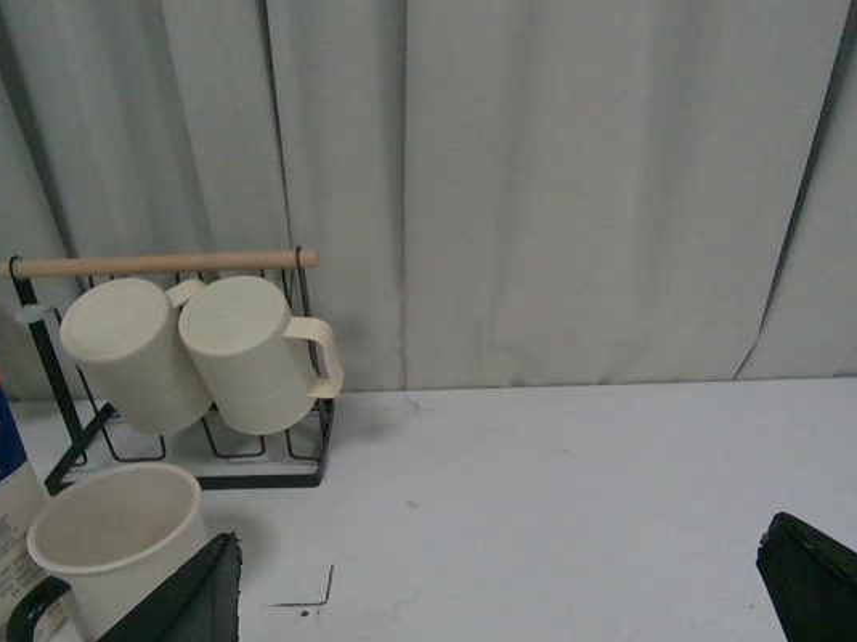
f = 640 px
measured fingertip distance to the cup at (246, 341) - 35.0 cm
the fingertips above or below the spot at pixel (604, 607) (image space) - above
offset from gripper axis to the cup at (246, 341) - left by 12.6 cm, down by 11.2 cm
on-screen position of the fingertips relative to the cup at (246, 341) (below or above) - below
